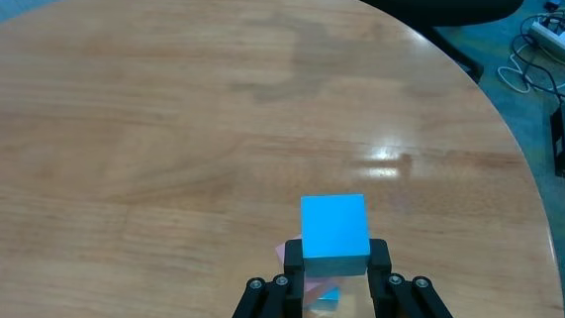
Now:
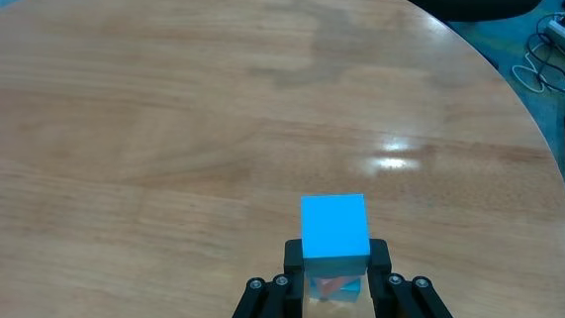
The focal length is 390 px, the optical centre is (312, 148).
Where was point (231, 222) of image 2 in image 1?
[213, 236]
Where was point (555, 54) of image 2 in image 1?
[539, 55]
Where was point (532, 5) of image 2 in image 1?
[513, 8]
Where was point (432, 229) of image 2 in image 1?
[410, 236]
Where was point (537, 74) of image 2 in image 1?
[523, 75]
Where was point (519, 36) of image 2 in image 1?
[504, 37]
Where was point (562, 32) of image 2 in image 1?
[545, 33]
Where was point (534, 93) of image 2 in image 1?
[520, 94]
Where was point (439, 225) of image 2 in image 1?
[417, 232]
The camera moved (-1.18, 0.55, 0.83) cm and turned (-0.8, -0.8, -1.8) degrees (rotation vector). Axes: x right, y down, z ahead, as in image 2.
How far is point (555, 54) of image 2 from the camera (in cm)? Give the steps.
Same point in image 1: (539, 55)
Lens distortion: small
Without the rotation = (539, 55) rotated by (0.8, 0.8, 1.8) degrees = (550, 56)
Shift in x = 550 - 555 = -5 px, too small to triangulate
Estimated depth ≈ 144.5 cm
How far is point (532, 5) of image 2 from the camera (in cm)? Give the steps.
Same point in image 1: (513, 8)
Lens distortion: small
Without the rotation = (513, 8) rotated by (0.8, 0.8, 1.8) degrees = (525, 7)
Shift in x = 525 - 532 = -7 px, too small to triangulate
Estimated depth ≈ 96.8 cm
